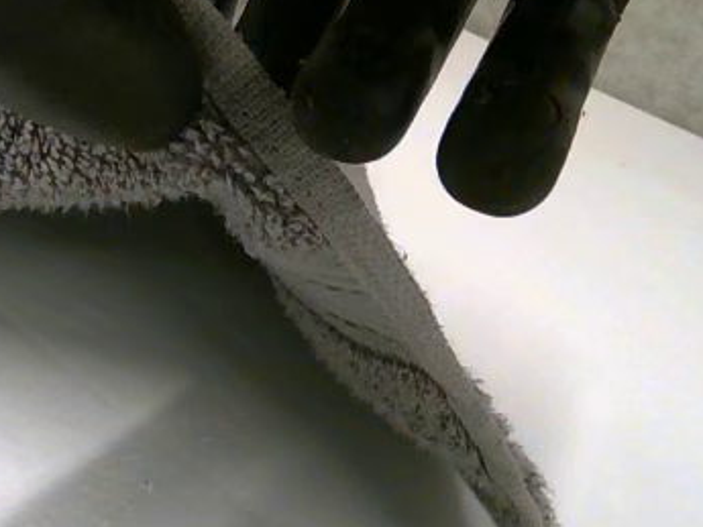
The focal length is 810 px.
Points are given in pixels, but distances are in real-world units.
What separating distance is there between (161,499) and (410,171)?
9.16 inches

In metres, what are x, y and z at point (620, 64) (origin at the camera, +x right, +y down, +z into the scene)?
(0.203, -0.153, 0.633)

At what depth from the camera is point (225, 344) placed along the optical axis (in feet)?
0.729

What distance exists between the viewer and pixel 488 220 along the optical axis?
0.356 metres

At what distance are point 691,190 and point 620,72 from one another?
17.1 cm

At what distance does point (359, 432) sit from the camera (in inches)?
8.44

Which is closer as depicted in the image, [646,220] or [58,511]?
[58,511]

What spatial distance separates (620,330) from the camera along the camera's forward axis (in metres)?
0.312

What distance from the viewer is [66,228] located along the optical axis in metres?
0.239

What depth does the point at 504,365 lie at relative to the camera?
266mm

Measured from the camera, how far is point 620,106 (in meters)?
0.628

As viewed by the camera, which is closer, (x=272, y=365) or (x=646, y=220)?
(x=272, y=365)

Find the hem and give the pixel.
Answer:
(272, 165)

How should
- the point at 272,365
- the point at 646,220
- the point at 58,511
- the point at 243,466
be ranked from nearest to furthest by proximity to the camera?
the point at 58,511 → the point at 243,466 → the point at 272,365 → the point at 646,220

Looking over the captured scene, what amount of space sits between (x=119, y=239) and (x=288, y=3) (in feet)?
0.410

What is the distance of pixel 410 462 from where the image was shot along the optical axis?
0.697 feet

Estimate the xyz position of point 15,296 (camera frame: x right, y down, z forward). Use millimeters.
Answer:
(-90, 9, 207)

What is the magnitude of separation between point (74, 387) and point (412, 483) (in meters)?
0.087
